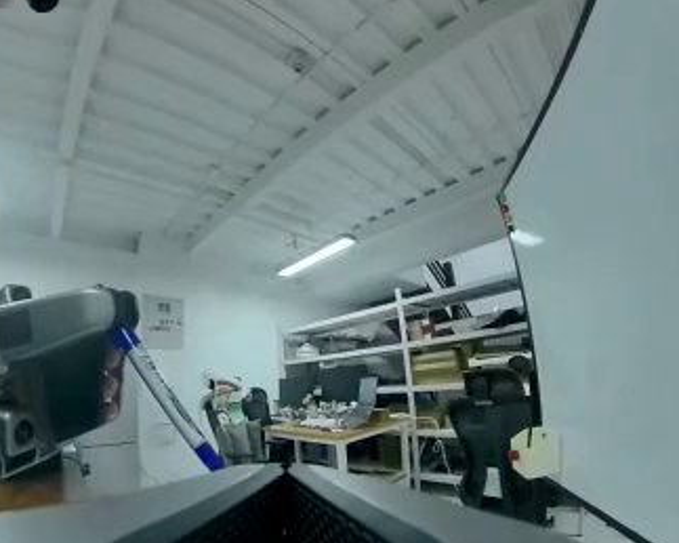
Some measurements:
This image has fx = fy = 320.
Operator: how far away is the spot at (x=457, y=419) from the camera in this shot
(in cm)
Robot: 159.7 cm
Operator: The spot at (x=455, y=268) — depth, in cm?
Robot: 585.0 cm
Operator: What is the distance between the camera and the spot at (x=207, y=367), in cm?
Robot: 316.5 cm
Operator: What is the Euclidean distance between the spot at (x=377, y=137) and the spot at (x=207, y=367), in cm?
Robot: 279.5 cm
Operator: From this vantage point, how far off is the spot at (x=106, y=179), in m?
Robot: 2.216 m
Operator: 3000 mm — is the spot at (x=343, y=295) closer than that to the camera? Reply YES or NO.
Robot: NO
